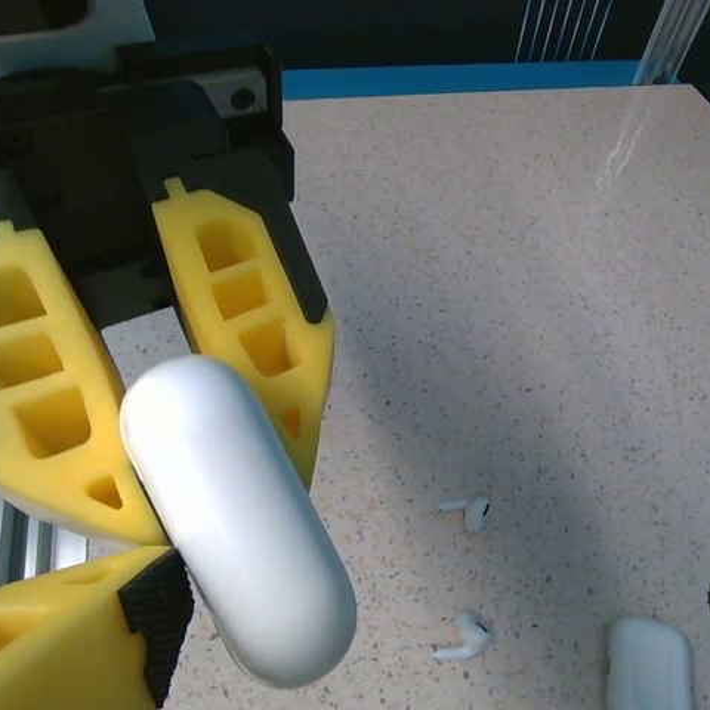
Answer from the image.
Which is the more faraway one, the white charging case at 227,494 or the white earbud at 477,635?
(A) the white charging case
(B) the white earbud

B

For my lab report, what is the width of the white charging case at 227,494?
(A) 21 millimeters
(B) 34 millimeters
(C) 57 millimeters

A

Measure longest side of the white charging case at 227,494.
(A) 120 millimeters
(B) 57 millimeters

B

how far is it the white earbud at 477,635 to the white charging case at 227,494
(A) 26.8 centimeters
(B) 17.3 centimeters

A

